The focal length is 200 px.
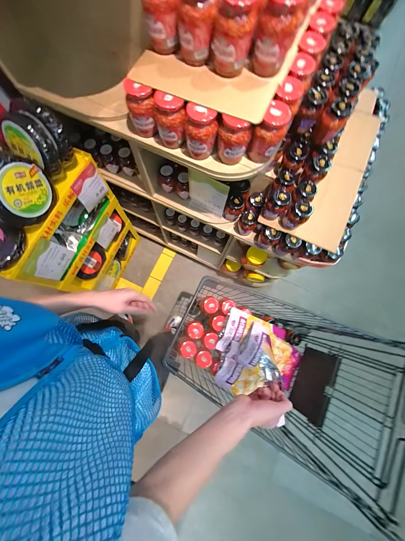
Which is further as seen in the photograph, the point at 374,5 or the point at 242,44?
the point at 374,5

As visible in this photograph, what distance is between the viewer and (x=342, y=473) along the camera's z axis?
690 mm

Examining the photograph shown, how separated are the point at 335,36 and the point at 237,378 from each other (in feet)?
3.93

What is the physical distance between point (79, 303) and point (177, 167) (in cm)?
65.1

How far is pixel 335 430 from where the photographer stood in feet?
2.45

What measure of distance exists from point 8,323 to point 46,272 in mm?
627

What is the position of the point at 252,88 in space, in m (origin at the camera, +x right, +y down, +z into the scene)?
(0.115, -0.428, 0.470)

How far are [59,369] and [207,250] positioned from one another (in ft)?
3.37

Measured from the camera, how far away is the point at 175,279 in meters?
1.56

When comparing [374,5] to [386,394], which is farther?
[374,5]

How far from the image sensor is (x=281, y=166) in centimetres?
72.5

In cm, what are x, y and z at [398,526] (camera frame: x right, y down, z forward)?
(48.1, 62.8, 55.7)

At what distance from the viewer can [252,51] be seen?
460 millimetres

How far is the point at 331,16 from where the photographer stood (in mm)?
526

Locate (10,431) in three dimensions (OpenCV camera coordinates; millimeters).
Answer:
(-178, 146, 183)

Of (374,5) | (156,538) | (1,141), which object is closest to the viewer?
(156,538)

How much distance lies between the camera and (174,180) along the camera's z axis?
75.7 cm

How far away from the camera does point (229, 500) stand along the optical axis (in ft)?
4.44

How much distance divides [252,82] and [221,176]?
8.23 inches

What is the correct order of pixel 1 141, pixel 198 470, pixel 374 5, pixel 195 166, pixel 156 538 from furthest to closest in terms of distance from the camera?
pixel 374 5 > pixel 1 141 > pixel 195 166 > pixel 198 470 > pixel 156 538

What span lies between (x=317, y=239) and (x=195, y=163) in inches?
28.85

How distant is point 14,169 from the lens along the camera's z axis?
56.1 centimetres

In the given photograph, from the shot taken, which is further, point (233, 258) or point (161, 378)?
point (233, 258)
